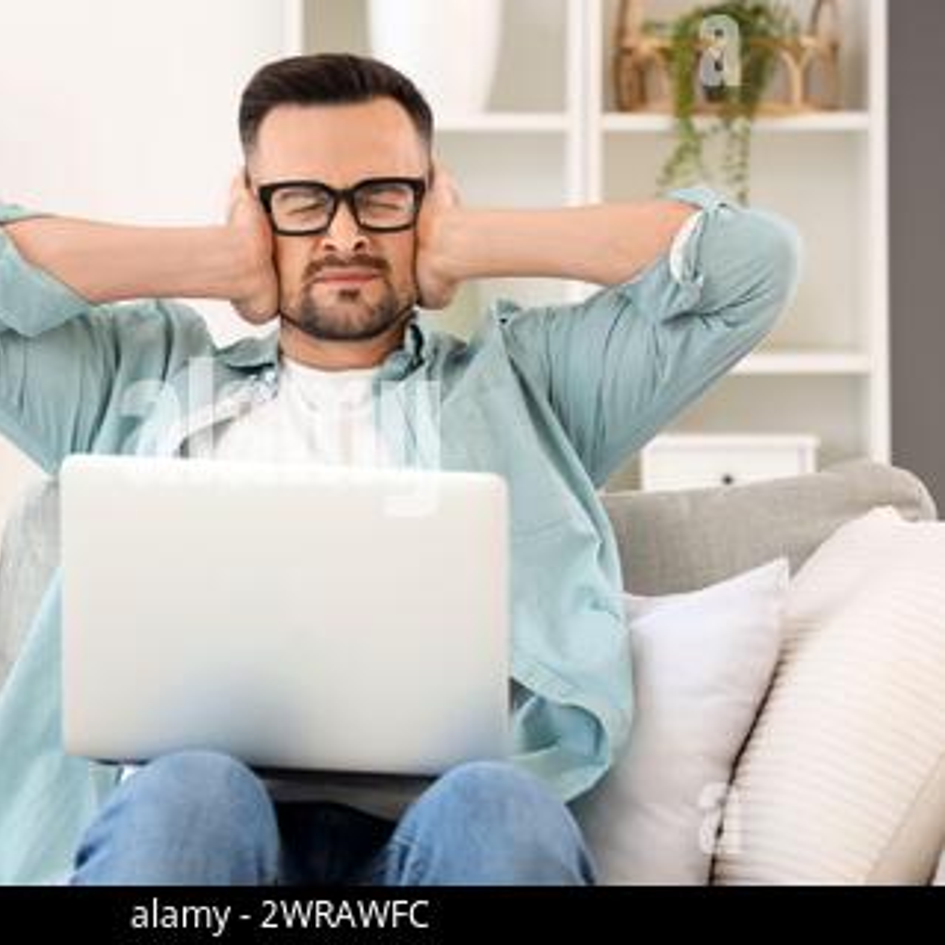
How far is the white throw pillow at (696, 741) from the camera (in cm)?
275.3
